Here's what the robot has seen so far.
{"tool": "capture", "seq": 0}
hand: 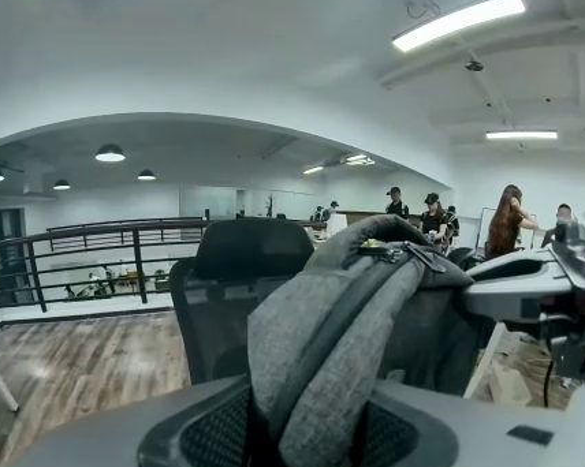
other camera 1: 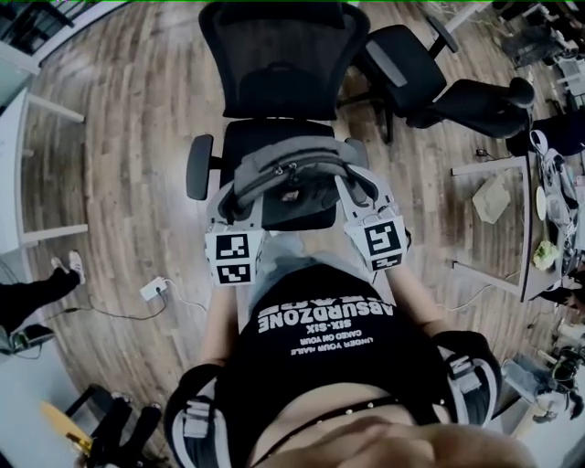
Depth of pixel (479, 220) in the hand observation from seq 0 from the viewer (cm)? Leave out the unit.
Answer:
383
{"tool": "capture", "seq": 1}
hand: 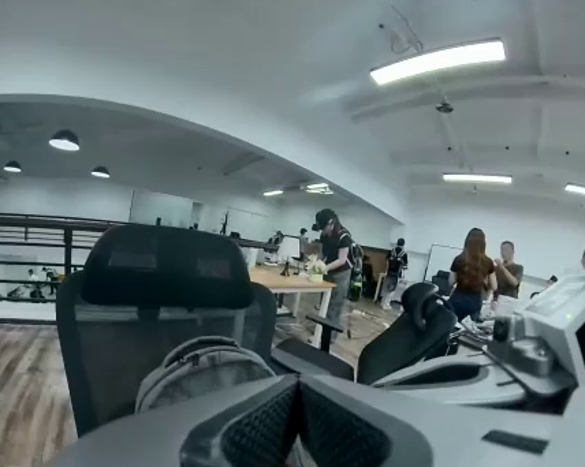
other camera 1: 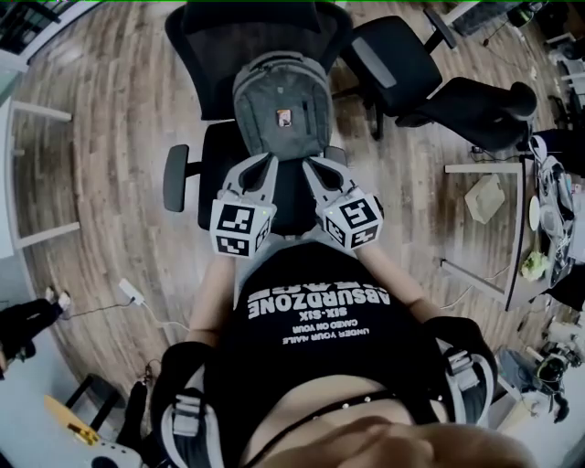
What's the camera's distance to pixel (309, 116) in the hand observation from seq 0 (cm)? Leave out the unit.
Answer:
265
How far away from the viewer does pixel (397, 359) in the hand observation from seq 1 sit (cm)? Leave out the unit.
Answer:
62
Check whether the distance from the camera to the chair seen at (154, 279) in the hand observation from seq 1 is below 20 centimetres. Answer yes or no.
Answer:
No
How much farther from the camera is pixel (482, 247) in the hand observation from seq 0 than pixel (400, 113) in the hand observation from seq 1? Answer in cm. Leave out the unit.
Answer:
59
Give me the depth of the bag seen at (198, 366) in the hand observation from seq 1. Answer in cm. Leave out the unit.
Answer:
30
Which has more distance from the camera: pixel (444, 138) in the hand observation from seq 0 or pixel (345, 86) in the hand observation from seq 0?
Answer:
pixel (444, 138) in the hand observation from seq 0
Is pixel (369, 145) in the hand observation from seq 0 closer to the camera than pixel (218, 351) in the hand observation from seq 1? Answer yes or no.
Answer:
No
